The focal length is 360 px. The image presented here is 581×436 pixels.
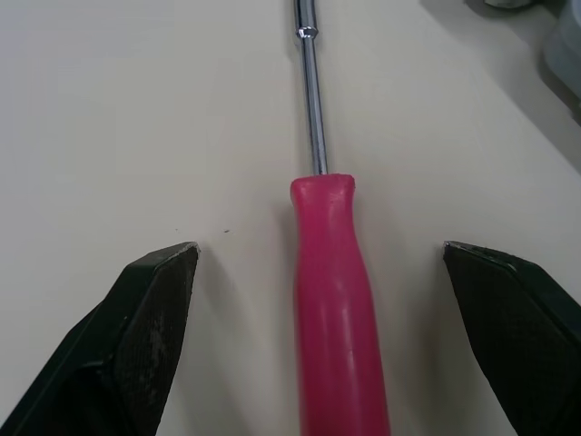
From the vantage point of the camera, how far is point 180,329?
85 millimetres

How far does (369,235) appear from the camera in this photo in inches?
4.06

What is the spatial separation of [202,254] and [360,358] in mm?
52

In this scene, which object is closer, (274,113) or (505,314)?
(505,314)

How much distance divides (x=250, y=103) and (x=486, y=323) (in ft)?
0.304

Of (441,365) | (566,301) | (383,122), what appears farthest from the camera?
(383,122)

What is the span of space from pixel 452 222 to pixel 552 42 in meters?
0.066

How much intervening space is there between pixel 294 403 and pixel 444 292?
0.163ft

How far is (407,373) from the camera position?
91 mm

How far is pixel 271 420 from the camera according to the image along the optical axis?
0.090 m

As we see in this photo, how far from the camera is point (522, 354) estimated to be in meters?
0.067

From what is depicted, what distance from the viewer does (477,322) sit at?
8.3 centimetres

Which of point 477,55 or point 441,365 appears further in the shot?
point 477,55

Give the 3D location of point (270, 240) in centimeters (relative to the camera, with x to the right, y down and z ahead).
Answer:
(-0.6, 0.5, 10.4)

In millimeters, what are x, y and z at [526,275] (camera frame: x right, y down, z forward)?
(47, 10, 70)

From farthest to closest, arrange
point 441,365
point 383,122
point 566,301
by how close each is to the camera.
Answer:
point 383,122 → point 441,365 → point 566,301

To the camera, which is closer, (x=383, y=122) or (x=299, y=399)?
(x=299, y=399)

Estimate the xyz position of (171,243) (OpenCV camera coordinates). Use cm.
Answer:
(-3.5, 0.6, 10.4)

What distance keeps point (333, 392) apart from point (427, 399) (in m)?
0.028

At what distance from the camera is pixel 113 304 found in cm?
6.4

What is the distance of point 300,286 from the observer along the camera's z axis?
8.8 cm

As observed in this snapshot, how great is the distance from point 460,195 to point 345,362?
6.1 centimetres

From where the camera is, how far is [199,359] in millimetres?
94
